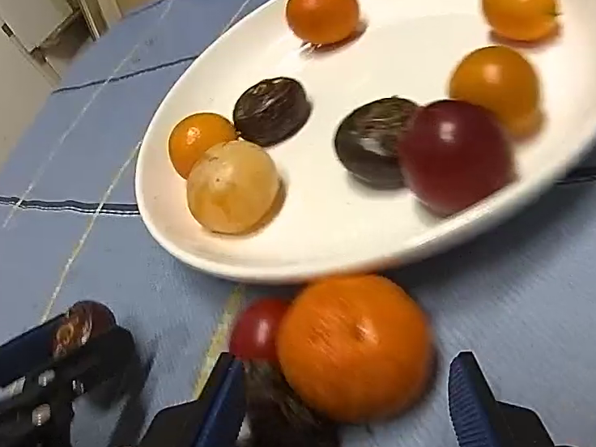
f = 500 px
If the red fruit at (x=456, y=156) drifted to the right in the image and the small red tomato at (x=253, y=335) didn't move, would the two get closer horizontally?
Options: yes | no
no
If the orange at (x=352, y=335) and the red fruit at (x=456, y=156) were packed in a box in reverse order from how the photo shows them, which side would the red fruit at (x=456, y=156) be on, right or left?
Options: left | right
left
If the robot grabbed the orange at (x=352, y=335) when it meant to grab the small red tomato at (x=253, y=335), did it err to the right or left?
Options: right | left
right
